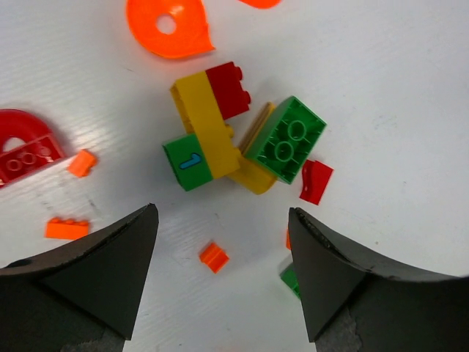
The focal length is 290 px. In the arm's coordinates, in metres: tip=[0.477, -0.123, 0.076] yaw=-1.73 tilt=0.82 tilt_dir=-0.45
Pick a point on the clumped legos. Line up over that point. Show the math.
Clumped legos: pixel (220, 138)
Going straight down, the gripper lands at: (199, 192)
Error right in the picture ≈ 0.007 m
Error up in the picture ≈ 0.039 m
Picture right, in the arm's axes = (cos(yaw), sin(yaw)) = (cos(-1.73), sin(-1.73)) = (-0.159, -0.987)
Picture up, in the arm's axes = (-sin(yaw), cos(yaw)) = (0.987, -0.159)
Move = error right × picture right + error up × picture up = 0.007 × (-0.159, -0.987) + 0.039 × (0.987, -0.159) = (0.037, -0.013) m
New position = tip + move = (0.477, -0.123) + (0.037, -0.013) = (0.514, -0.136) m
Distance to move = √(0.037² + (-0.013)²) = 0.039 m
Lined up before moving (within 0.02 m)? 0.039 ≥ 0.02, so no
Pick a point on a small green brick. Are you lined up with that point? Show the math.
Small green brick: pixel (189, 163)
Going straight down, the gripper lands at: (199, 192)
Error right in the picture ≈ -0.012 m
Error up in the picture ≈ 0.023 m
Picture right, in the arm's axes = (cos(yaw), sin(yaw)) = (cos(-1.73), sin(-1.73)) = (-0.159, -0.987)
Picture up, in the arm's axes = (-sin(yaw), cos(yaw)) = (0.987, -0.159)
Move = error right × picture right + error up × picture up = -0.012 × (-0.159, -0.987) + 0.023 × (0.987, -0.159) = (0.025, 0.008) m
New position = tip + move = (0.477, -0.123) + (0.025, 0.008) = (0.502, -0.115) m
Distance to move = √(0.025² + 0.008²) = 0.026 m
Lined up (within 0.02 m)? 0.026 ≥ 0.02, so no
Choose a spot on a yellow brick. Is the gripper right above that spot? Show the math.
Yellow brick: pixel (205, 121)
Going straight down, the gripper lands at: (199, 192)
Error right in the picture ≈ -0.002 m
Error up in the picture ≈ 0.048 m
Picture right, in the arm's axes = (cos(yaw), sin(yaw)) = (cos(-1.73), sin(-1.73)) = (-0.159, -0.987)
Picture up, in the arm's axes = (-sin(yaw), cos(yaw)) = (0.987, -0.159)
Move = error right × picture right + error up × picture up = -0.002 × (-0.159, -0.987) + 0.048 × (0.987, -0.159) = (0.048, -0.006) m
New position = tip + move = (0.477, -0.123) + (0.048, -0.006) = (0.525, -0.129) m
Distance to move = √(0.048² + (-0.006)²) = 0.048 m
Lined up (within 0.02 m)? 0.048 ≥ 0.02, so no
